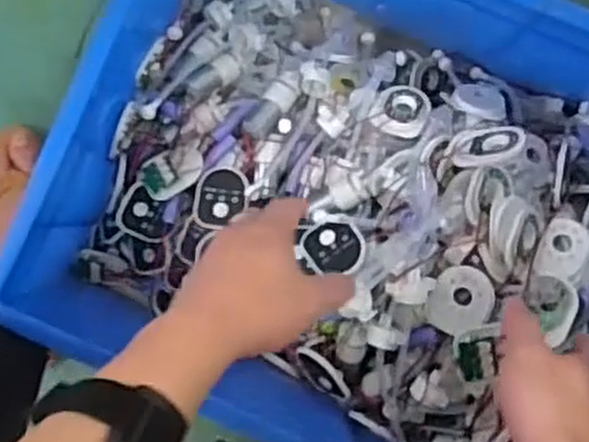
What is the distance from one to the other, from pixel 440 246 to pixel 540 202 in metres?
0.127

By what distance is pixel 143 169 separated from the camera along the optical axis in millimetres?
736

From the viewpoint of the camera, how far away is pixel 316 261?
26.67 inches

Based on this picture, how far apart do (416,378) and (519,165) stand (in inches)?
8.24

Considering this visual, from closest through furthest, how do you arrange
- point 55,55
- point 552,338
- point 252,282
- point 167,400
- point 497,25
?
point 167,400 < point 252,282 < point 552,338 < point 497,25 < point 55,55

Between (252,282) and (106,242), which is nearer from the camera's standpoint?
(252,282)

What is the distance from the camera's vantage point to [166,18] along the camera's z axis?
29.29 inches

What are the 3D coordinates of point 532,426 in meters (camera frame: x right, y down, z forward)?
(0.131, 0.113, 0.454)

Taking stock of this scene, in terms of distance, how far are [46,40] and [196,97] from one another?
0.788 feet

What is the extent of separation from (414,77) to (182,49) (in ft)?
0.813

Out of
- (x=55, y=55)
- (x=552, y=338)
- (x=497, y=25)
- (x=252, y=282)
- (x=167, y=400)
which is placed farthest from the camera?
(x=55, y=55)

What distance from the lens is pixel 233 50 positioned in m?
0.741

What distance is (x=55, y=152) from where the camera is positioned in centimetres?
62.3

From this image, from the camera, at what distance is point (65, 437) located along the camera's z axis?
0.329 meters

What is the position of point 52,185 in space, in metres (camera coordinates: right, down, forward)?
(-0.200, -0.029, 0.631)

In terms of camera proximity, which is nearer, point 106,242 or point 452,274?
point 452,274

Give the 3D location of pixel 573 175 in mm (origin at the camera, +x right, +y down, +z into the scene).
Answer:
(267, -45, 763)

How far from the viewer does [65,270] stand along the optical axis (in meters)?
0.787

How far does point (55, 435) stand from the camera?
330mm

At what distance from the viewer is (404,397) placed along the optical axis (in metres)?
0.704

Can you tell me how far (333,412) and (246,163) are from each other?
0.238m

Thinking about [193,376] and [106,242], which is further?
[106,242]

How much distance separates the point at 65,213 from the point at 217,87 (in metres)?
0.185
